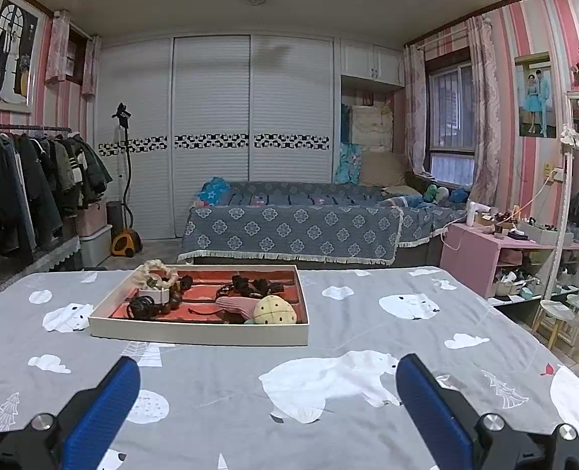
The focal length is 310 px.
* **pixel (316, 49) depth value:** 3.41m
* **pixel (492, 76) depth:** 2.02m
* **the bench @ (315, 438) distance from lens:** 0.25m
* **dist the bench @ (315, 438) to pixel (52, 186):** 2.20m
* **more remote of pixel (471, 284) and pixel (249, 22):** Pixel (249, 22)
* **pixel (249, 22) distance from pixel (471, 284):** 3.60m
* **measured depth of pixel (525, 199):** 1.99m
